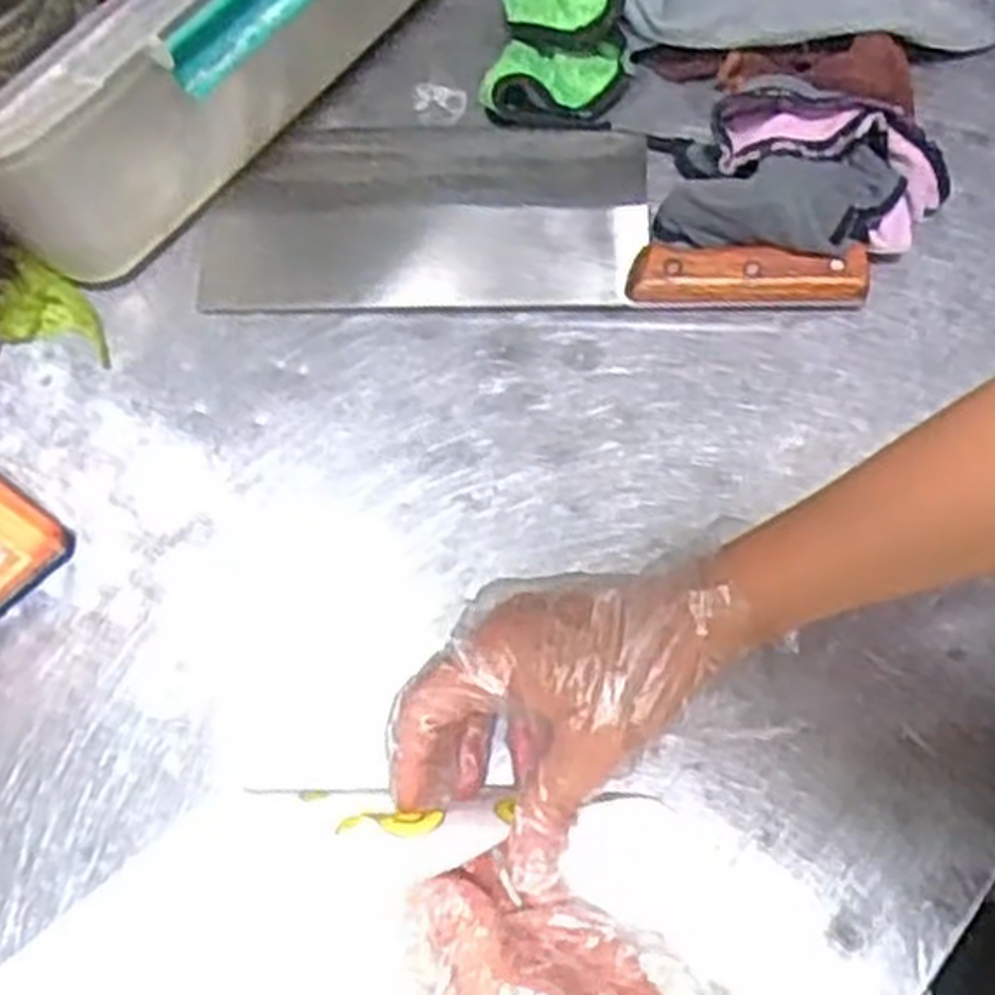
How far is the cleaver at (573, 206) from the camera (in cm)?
58.9
